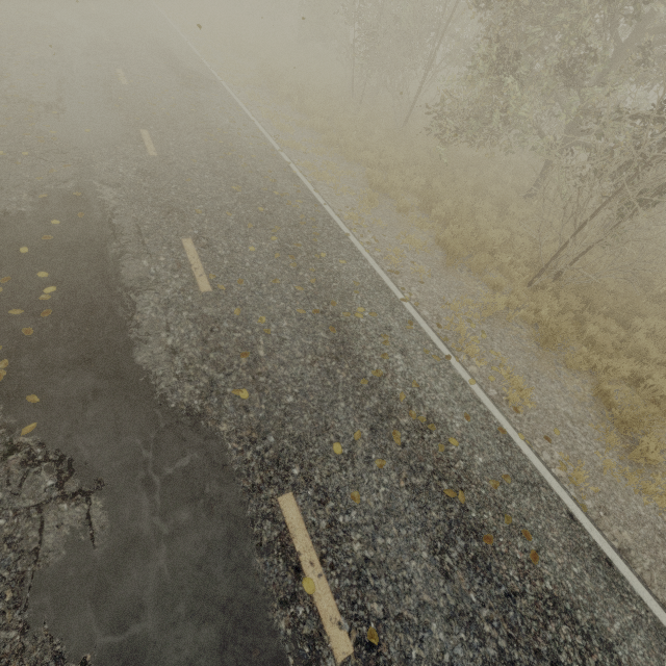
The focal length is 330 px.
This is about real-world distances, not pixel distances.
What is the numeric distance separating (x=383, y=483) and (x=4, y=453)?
4.20 m

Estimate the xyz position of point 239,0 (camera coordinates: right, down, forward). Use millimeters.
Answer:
(-6743, -24072, 24109)

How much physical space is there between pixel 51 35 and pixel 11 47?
214 centimetres

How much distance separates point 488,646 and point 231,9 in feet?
114

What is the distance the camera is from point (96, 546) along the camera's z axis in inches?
125

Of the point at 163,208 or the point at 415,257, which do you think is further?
the point at 415,257

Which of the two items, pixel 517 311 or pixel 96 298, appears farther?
pixel 517 311

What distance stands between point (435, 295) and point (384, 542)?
17.0 ft

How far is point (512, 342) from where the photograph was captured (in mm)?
6934

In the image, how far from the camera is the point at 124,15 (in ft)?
54.0

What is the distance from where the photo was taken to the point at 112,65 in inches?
455

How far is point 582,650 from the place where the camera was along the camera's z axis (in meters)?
3.50

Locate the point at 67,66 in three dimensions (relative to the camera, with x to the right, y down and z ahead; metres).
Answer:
(-8.51, -8.54, 10.66)

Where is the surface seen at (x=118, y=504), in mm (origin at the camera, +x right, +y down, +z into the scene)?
(-2207, 1758, 3420)

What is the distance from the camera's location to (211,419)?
418cm

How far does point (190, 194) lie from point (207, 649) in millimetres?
7659

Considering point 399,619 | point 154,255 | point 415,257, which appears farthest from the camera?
point 415,257

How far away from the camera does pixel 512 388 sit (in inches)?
234

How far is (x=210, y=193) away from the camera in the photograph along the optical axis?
300 inches

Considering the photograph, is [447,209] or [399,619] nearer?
[399,619]

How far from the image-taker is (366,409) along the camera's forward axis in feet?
15.8

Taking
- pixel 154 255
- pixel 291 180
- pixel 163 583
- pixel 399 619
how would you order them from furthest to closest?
pixel 291 180 → pixel 154 255 → pixel 399 619 → pixel 163 583

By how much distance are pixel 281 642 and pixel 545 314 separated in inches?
298
